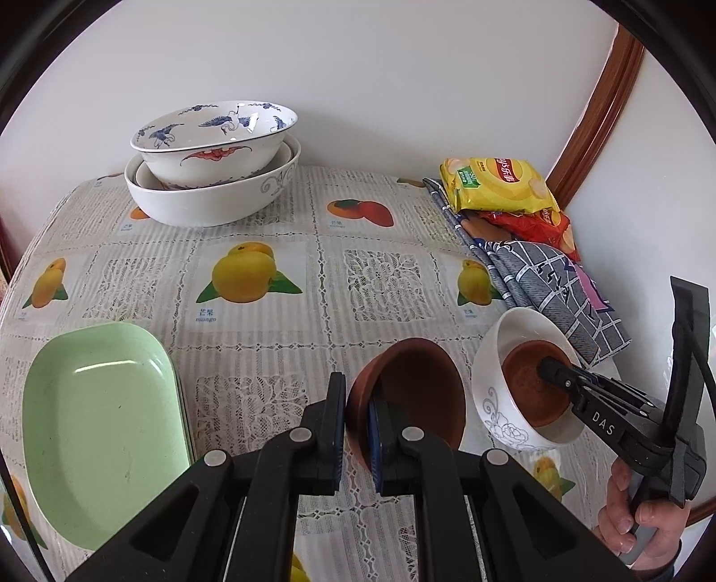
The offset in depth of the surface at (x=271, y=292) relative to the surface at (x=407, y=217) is -12.2 cm.
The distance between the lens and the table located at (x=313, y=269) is 24.6 cm.
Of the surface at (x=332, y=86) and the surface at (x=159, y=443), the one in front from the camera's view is the surface at (x=159, y=443).
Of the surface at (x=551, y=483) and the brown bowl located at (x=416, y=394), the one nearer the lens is the brown bowl located at (x=416, y=394).
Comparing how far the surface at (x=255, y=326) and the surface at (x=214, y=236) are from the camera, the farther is the surface at (x=214, y=236).
